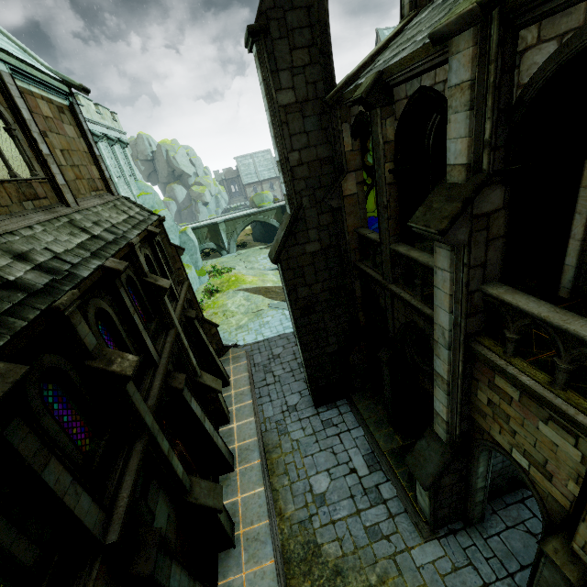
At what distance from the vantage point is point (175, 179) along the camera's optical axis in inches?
2554

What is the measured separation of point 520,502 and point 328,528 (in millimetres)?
5981

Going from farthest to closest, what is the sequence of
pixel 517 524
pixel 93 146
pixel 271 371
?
pixel 271 371 → pixel 93 146 → pixel 517 524

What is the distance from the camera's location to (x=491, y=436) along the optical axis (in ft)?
21.4

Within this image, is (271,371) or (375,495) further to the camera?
(271,371)

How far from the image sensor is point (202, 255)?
142 ft

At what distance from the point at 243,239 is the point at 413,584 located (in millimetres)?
43113

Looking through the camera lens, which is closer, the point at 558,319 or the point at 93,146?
the point at 558,319

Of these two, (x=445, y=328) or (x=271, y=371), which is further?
(x=271, y=371)

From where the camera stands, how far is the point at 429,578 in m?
7.96

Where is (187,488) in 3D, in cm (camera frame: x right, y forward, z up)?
(-293, 812, -539)

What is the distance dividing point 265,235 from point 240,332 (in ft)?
75.2

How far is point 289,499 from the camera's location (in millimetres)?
10516

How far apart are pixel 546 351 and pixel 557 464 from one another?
6.16ft

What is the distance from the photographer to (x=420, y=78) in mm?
5941

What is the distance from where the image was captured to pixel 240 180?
71062mm

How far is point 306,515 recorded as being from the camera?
9.93 meters

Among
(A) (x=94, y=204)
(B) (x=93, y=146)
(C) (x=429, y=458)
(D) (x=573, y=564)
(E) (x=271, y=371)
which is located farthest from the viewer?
(E) (x=271, y=371)

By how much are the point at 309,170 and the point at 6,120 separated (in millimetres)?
8244

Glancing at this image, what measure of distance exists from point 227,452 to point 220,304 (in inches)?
598

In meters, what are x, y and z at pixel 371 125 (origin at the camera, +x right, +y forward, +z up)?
(1.99, 7.43, 4.26)

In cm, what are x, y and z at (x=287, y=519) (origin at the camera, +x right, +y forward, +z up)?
(-20, 995, -766)

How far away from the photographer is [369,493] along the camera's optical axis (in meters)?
10.1
